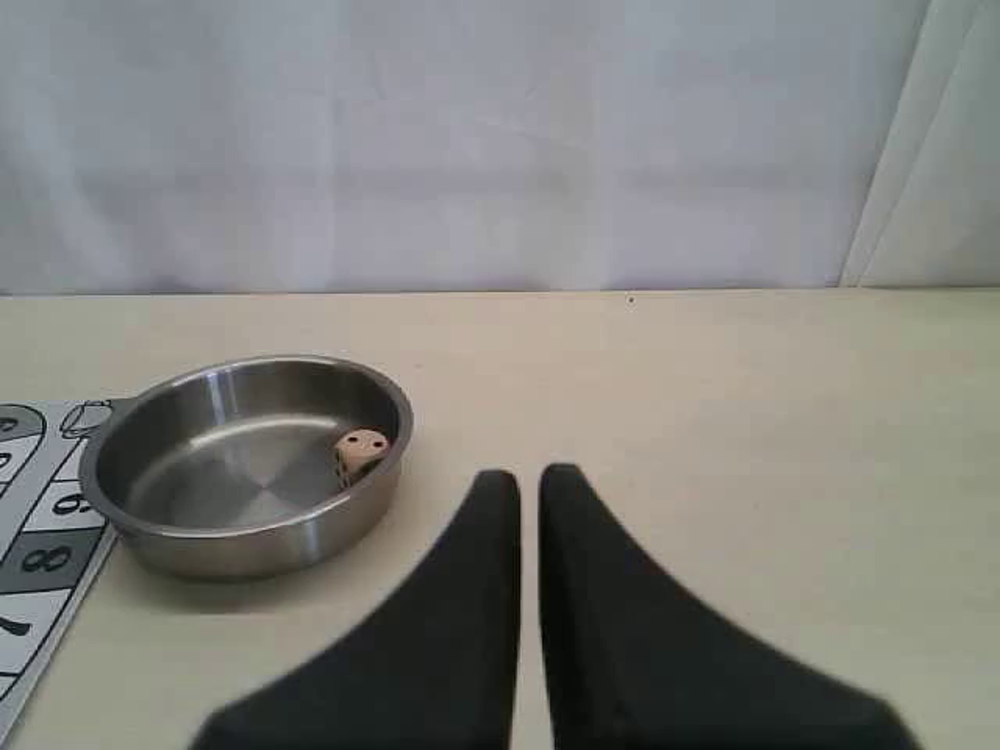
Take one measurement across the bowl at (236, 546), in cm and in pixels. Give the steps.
True span ≈ 16.5 cm
Edges: (80, 484), (402, 454)
Span in the image = √((402 - 80)² + (484 - 454)²) = 323 px
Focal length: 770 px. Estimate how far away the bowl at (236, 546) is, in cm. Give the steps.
Depth = focal length · true span / span in the image = 770 · 16.5 / 323 = 39.3 cm
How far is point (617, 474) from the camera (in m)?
0.479
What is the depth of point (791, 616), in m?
0.379
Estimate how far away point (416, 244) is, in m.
0.708
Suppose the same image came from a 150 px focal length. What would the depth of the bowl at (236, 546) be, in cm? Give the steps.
Depth = focal length · true span / span in the image = 150 · 16.5 / 323 = 7.7 cm
